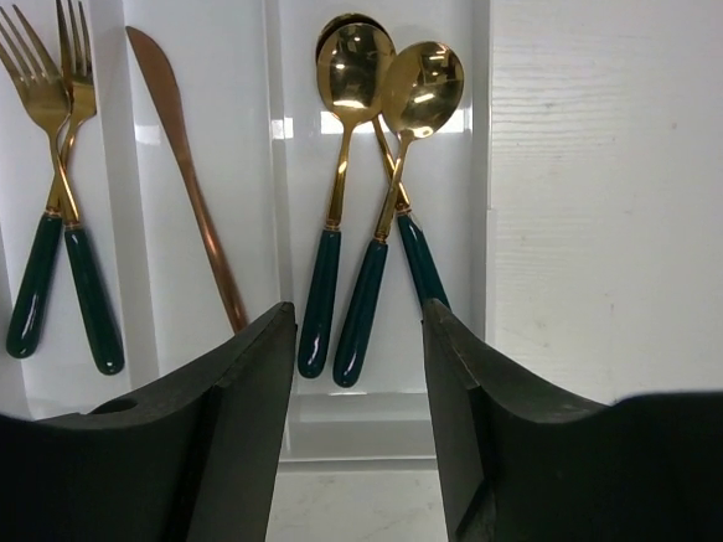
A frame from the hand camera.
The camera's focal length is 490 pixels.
How should the gripper move sideways to get away from the gold spoon at (424, 83): to the left or to the right?
left
Getting the gold spoon at (424, 83) to the white tray at (237, 15) means moving it which way on screen, right or left?
left
